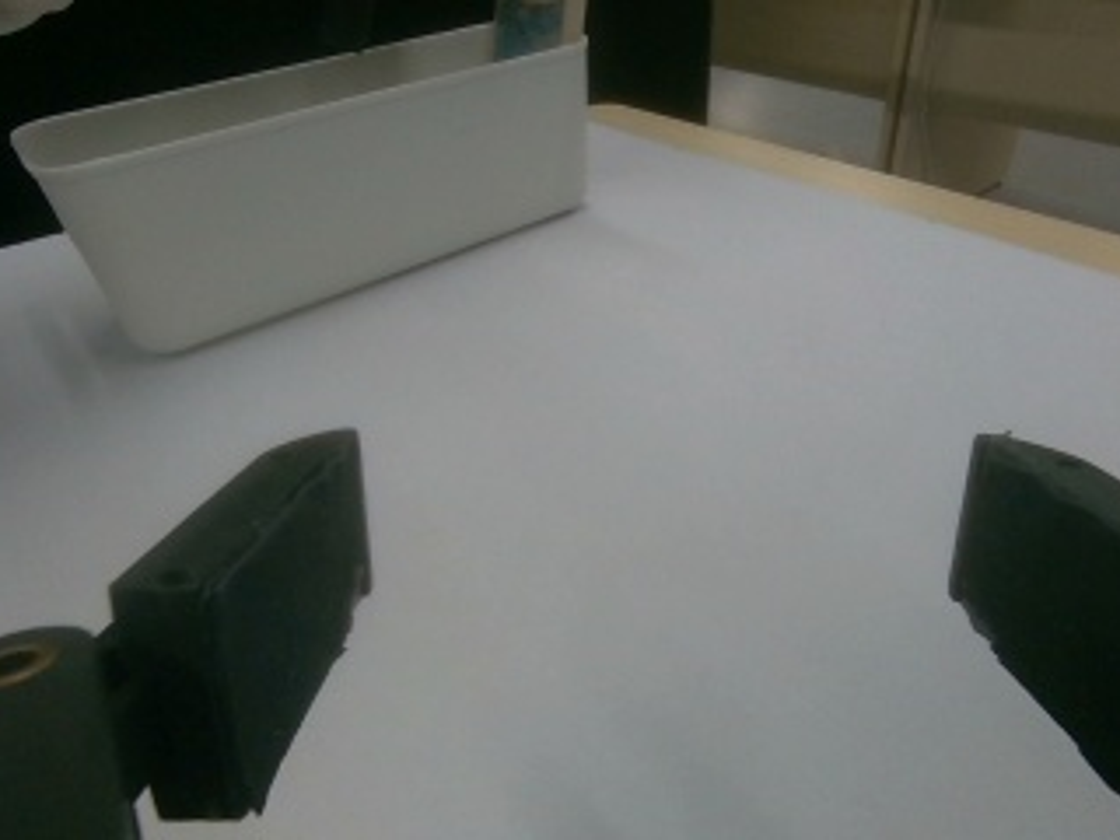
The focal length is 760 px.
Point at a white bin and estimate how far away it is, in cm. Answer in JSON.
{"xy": [253, 190], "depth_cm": 34.1}
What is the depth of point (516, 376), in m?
0.331
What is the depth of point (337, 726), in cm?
20.5
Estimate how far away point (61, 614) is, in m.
0.241
